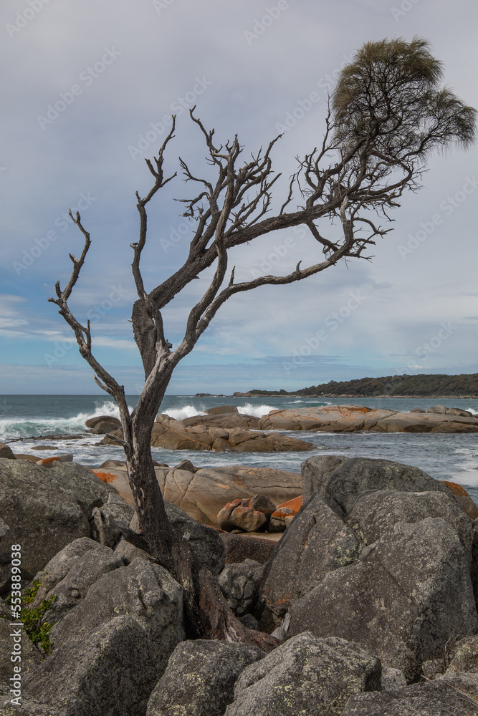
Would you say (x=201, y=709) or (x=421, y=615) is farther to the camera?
(x=421, y=615)

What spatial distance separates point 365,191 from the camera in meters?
8.75

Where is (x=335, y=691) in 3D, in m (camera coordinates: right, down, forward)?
(0.61, 2.09, 2.82)

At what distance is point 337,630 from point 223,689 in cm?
188

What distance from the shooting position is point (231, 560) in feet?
27.2

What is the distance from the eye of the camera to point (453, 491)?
11641 mm

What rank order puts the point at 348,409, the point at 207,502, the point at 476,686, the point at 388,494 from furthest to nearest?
the point at 348,409 > the point at 207,502 > the point at 388,494 > the point at 476,686

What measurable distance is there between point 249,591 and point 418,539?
8.67 feet

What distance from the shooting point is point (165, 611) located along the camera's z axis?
4566 millimetres

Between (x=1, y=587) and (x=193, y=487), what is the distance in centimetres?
870

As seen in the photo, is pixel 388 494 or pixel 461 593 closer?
pixel 461 593

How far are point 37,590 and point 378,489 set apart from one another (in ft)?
16.4

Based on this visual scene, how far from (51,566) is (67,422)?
4846cm

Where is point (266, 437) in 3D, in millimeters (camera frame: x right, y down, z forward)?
(1952, 5579, 31469)

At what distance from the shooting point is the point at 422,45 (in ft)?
27.4

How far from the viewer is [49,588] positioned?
566 centimetres

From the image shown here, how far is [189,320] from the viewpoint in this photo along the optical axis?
21.5 feet

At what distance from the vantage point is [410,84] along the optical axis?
28.3 feet

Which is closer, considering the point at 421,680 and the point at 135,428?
the point at 421,680

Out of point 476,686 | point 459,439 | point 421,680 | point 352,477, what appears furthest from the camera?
point 459,439

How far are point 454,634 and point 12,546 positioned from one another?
557 centimetres

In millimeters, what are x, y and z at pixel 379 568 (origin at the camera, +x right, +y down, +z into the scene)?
(1504, 2252, 4824)

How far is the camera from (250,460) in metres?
26.5
